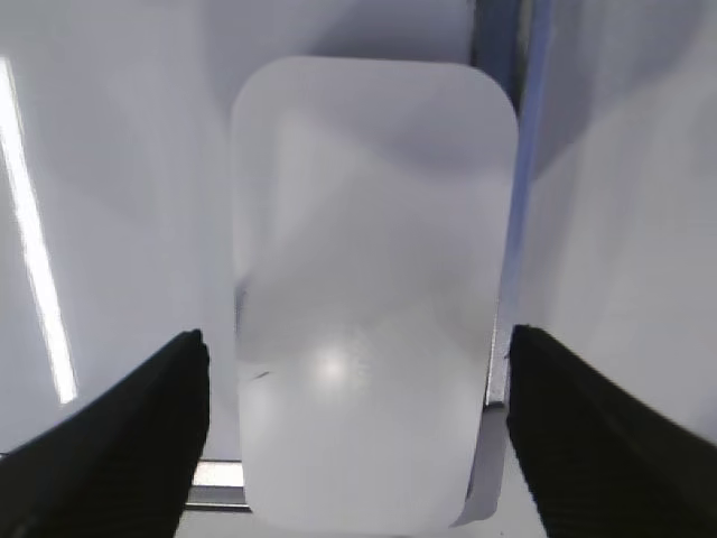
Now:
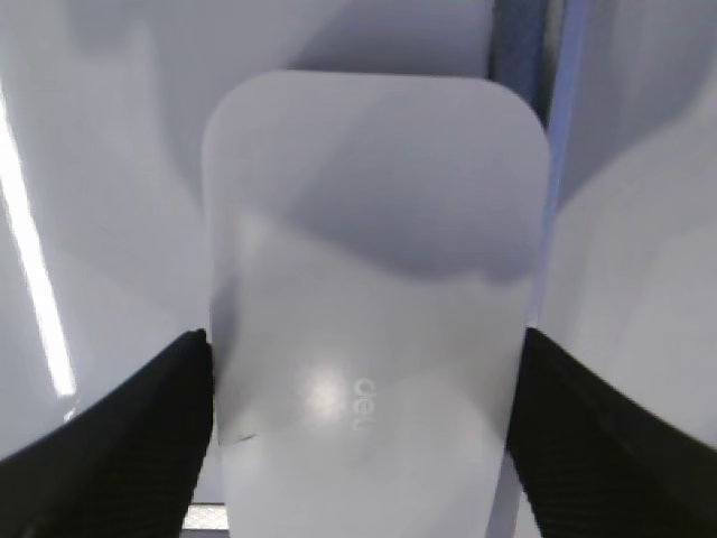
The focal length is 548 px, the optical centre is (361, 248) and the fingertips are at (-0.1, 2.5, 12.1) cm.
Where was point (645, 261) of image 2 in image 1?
[616, 235]
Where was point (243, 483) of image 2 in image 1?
[257, 423]
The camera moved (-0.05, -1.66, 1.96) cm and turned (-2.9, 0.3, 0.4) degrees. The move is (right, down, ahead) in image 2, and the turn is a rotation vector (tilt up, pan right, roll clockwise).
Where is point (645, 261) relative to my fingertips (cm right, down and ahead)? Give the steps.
Same point in image 1: (616, 235)
Lens distortion: small
Corrected for the turn = (616, 235) rotated by (2.9, -0.3, -0.4) degrees = (613, 205)
Disparity in y = 205 − 261 = -56 px
Pixels from centre = 205 − 248 = -43 px
Depth = (focal length × move down − pixels from centre × move ahead) ÷ disparity = (548 × (-1.66) − (-43) × 1.96) ÷ (-56) = (-909.68 − (-84.28)) ÷ (-56) = -825.4 ÷ (-56) = 14.7 cm
Right of the camera = (x − centre x) × depth ÷ focal length = (645 − 361) × 14.7 ÷ 548 = 7.6 cm
Down from the camera = (y − centre y) × depth ÷ focal length = (261 − 248) × 14.7 ÷ 548 = 0.3 cm
Offset = (right, down, depth) − fingertips = (7.6, 0.3, 14.7) − (-0.1, 2.5, 12.1) = (7.7, -2.2, 2.6) cm
Would the fingertips close on that exact spot? no
